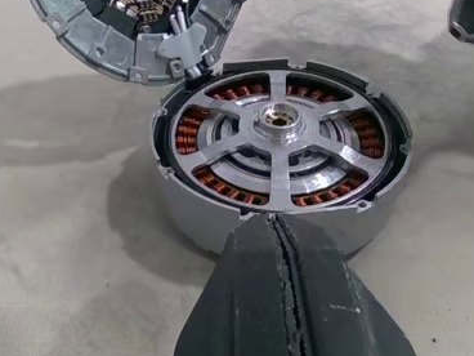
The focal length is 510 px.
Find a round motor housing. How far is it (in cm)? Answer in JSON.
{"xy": [271, 136], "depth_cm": 18.3}
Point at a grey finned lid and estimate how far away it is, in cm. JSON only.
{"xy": [153, 58], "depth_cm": 19.9}
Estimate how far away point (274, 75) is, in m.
0.211
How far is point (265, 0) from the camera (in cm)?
32.7
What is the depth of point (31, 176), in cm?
20.7
